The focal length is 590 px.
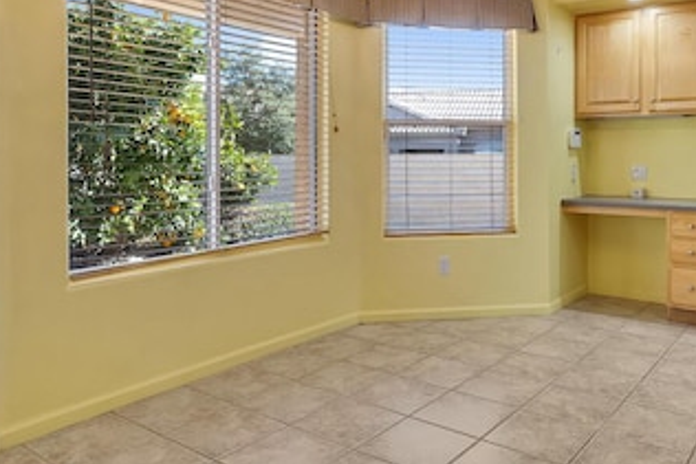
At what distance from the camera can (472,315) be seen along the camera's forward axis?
408 centimetres

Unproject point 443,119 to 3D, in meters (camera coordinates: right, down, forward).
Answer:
(0.66, -0.77, 3.92)

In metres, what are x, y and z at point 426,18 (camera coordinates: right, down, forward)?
(0.51, -1.39, 3.68)

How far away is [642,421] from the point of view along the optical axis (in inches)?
98.1

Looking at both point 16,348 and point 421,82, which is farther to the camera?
point 421,82

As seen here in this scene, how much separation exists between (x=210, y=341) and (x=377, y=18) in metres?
2.15

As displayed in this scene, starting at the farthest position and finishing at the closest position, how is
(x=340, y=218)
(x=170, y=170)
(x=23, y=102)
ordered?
(x=340, y=218)
(x=170, y=170)
(x=23, y=102)

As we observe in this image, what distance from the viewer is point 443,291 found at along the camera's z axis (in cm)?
407

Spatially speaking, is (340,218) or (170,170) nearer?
(170,170)

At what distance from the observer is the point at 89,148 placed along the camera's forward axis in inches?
107

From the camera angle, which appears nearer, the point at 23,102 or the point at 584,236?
the point at 23,102

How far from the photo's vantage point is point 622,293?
4.44 meters

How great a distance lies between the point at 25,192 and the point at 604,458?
246cm

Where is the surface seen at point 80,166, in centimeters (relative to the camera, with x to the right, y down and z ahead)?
(-113, -30, 271)

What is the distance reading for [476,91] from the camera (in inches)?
155

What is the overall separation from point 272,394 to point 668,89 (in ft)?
10.5

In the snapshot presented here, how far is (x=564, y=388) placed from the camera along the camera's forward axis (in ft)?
9.40

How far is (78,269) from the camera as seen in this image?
277 cm

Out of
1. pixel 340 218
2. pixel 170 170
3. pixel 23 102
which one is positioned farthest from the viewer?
pixel 340 218

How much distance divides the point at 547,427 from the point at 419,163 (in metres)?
1.99

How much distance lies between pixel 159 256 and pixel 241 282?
0.48 m

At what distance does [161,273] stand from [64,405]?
0.64 m

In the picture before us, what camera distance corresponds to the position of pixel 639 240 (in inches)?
169
